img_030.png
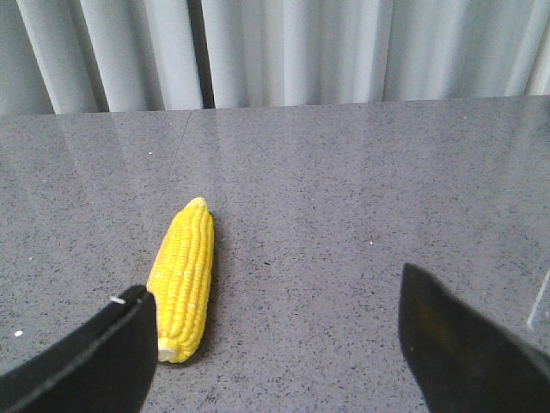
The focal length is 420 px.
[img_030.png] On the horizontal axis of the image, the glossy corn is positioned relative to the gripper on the left.
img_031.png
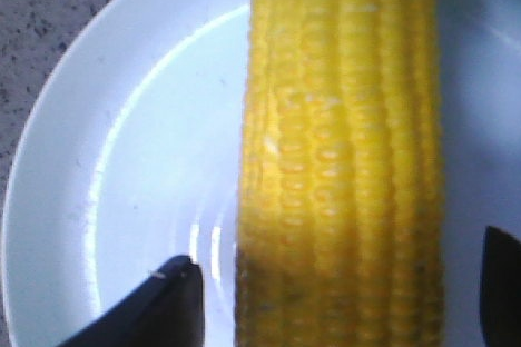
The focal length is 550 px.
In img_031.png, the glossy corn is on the right.
